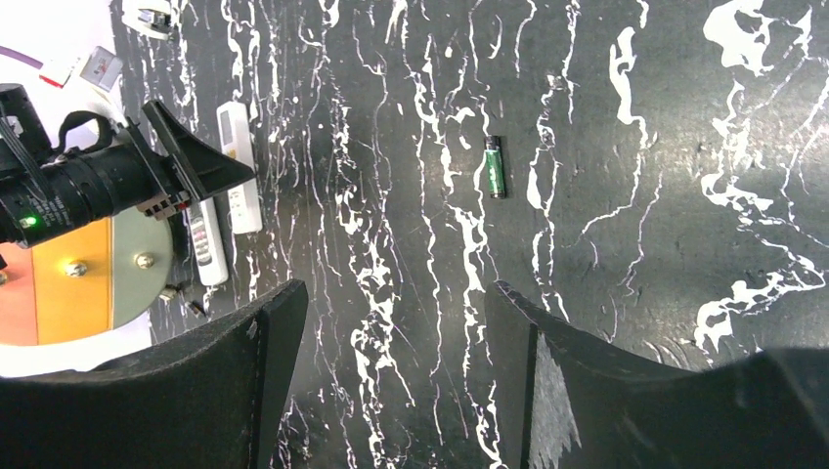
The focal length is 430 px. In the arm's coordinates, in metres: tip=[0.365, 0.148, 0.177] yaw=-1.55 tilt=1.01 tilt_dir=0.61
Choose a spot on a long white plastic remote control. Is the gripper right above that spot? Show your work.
Long white plastic remote control: at (232, 112)
Spot straight below the gripper: (565, 247)
Offset right in the picture: about -0.372 m
Offset up in the picture: about 0.130 m
Picture right, in the arm's axes = (cos(yaw), sin(yaw)) = (cos(-1.55), sin(-1.55)) = (0.021, -1.000)
Picture up, in the arm's axes = (-sin(yaw), cos(yaw)) = (1.000, 0.021)
Move = offset right * picture right + offset up * picture up = -0.372 * (0.021, -1.000) + 0.130 * (1.000, 0.021) = (0.122, 0.375) m
New position = tip + move = (0.365, 0.148) + (0.122, 0.375) = (0.487, 0.523) m
Length of the move = sqrt(0.122^2 + 0.375^2) = 0.394 m
Lined up (within 0.02 m)? 0.394 >= 0.02, so no
